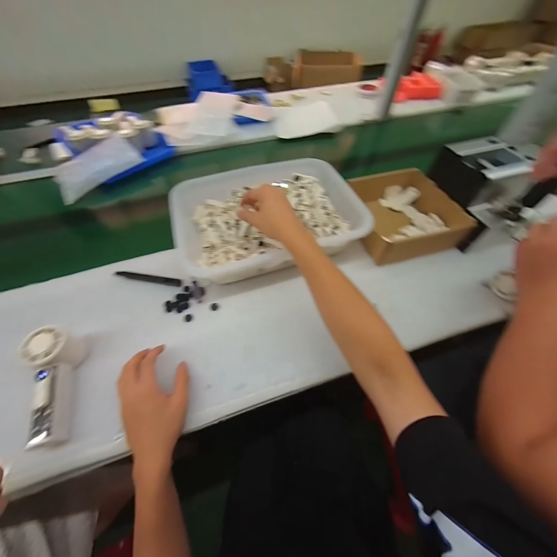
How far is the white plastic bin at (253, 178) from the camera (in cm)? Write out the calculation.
Edges: (173, 244), (363, 202)
Real size: about 40.9 cm
Size in pixels = sqrt((363 - 173)^2 + (244 - 202)^2) = 195 px
Focal length: about 240 px
Depth = focal length * real size / size in pixels = 240 * 40.9 / 195 = 50.3 cm
